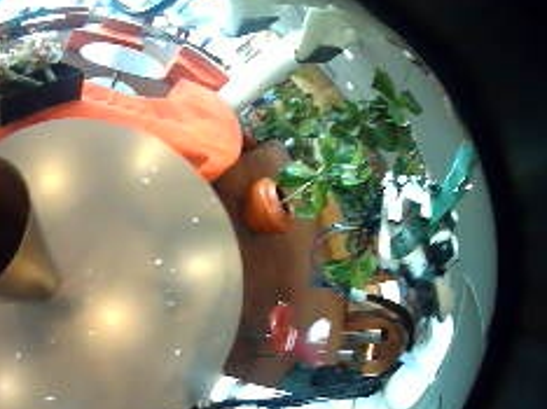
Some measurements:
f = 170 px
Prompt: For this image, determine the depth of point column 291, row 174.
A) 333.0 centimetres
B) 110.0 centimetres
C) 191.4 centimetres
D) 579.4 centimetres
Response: B

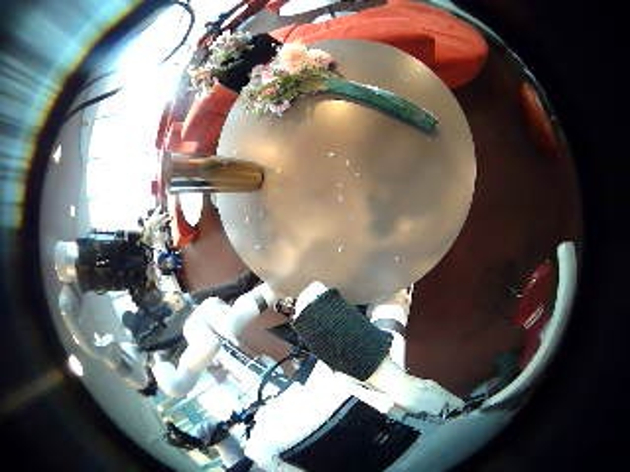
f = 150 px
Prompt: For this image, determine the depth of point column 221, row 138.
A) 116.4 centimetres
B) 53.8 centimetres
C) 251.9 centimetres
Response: B

